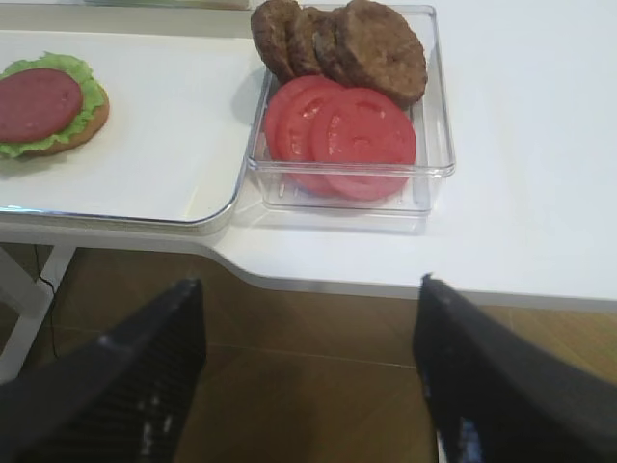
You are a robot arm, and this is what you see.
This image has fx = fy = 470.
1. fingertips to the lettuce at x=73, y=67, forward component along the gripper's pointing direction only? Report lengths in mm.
321 millimeters
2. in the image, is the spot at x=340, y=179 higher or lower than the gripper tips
higher
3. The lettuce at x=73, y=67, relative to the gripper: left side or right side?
left
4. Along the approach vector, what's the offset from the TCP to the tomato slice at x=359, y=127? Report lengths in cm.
23.0 centimeters
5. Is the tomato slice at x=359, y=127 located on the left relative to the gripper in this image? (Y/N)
N
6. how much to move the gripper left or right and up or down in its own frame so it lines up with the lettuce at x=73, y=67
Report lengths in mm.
200 millimeters to the left; 38 millimeters up
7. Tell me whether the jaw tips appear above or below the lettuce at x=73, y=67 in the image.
below
